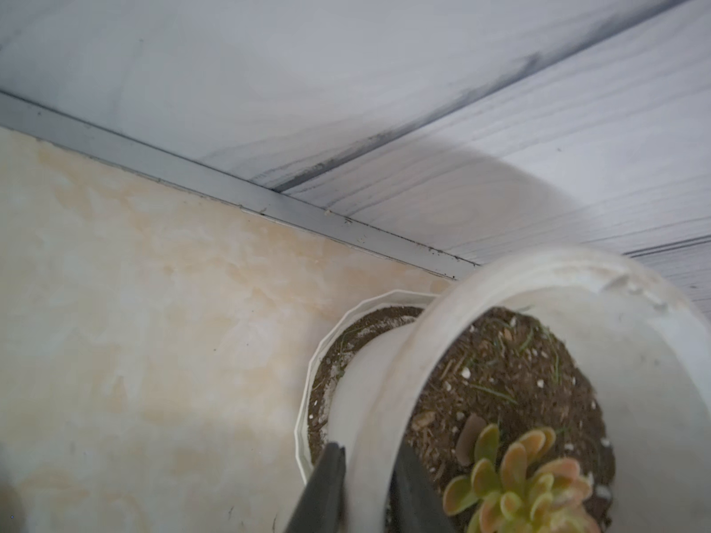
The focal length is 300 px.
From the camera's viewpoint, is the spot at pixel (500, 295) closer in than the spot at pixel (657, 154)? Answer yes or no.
Yes
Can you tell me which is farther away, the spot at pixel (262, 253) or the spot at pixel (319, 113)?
The spot at pixel (262, 253) is further.
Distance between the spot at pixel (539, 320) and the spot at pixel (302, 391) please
roughly 15 cm
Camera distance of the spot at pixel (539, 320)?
Close to 16 cm.
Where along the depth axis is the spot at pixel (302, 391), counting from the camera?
It's about 20 cm away.
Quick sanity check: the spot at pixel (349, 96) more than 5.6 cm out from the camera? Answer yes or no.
Yes
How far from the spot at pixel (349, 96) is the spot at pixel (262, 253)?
Just about 12 cm.
